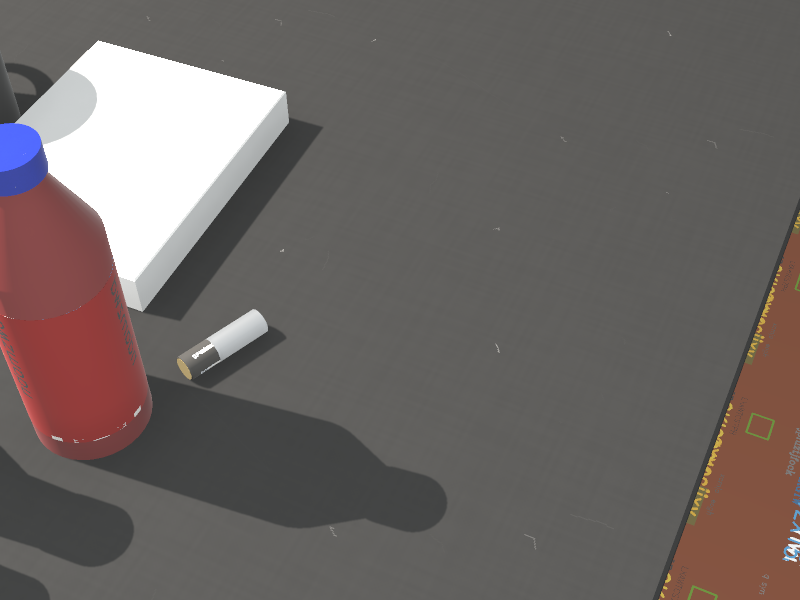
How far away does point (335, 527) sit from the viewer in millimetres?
557

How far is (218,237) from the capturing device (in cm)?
68.7

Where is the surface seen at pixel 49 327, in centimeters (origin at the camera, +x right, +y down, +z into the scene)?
(-15.2, 1.2, 50.9)

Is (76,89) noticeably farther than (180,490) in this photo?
Yes

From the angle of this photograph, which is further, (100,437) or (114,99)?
(114,99)

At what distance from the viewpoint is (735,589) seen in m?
1.356

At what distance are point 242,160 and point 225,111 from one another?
0.124 feet

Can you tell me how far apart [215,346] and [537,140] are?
10.08 inches

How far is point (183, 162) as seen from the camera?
2.272ft

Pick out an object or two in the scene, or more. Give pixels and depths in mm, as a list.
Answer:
- bottle (64, 311): 506 mm
- battery (222, 344): 616 mm

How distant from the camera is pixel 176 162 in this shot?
2.273 ft

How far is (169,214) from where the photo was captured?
0.663 metres

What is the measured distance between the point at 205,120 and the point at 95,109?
7.0 cm

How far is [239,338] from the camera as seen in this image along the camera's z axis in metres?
0.621

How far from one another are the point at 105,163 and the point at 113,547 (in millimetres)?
246

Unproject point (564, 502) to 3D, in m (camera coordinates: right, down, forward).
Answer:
(0.079, 0.097, 0.564)

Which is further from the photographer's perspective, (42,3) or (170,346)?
(42,3)

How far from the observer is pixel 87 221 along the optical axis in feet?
1.655
